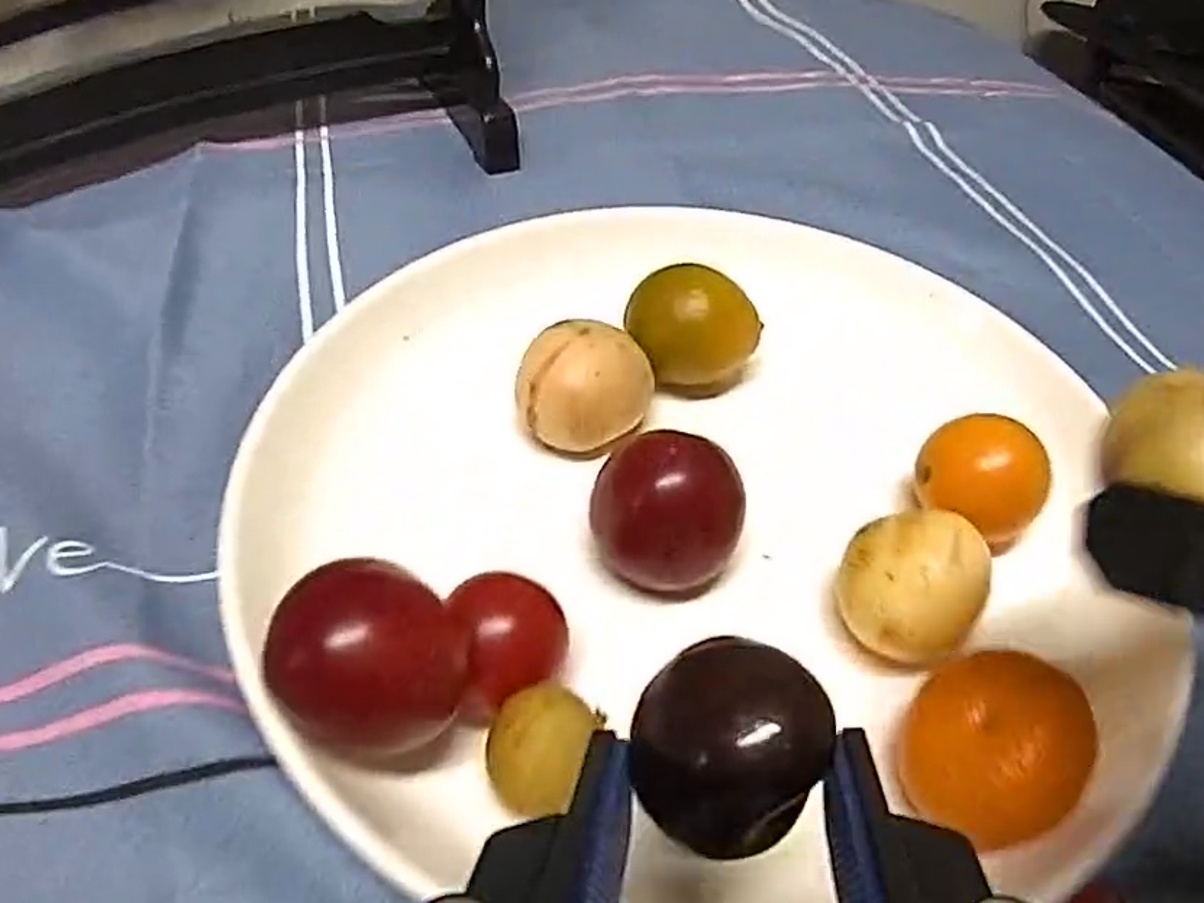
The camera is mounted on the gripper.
Seen from the camera, does the larger mandarin have to move closer or farther to get over to the small dark purple plum?
closer
Consider the white plate seen at (377,421). Is the small dark purple plum to its right or its left in the image?
right
To put the larger mandarin where the small dark purple plum is, should it go right or left in the photo?
left
If the robot picked up the small dark purple plum and carried it to the white plate seen at (377,421), would that object end up farther from the camera or closer to it than where it started?
farther
Within the camera frame, is the larger mandarin situated up or down from the white plate seen at (377,421)?
down
To get to the white plate seen at (377,421), what vertical direction in the photo does the small dark purple plum need to move in?
up
if the fingers only open to 10 mm, is the small dark purple plum too wide for them? (yes/no)
yes
